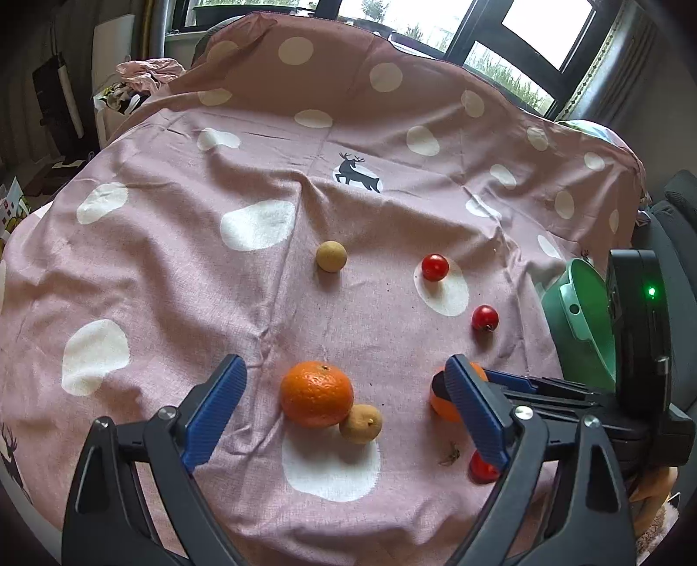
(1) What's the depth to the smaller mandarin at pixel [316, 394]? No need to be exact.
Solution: 0.13 meters
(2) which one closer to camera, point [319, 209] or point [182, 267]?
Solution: point [182, 267]
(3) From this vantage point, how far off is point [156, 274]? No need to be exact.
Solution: 0.17 meters
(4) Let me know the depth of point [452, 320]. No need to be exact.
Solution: 0.24 meters
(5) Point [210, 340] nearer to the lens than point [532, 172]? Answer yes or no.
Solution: yes
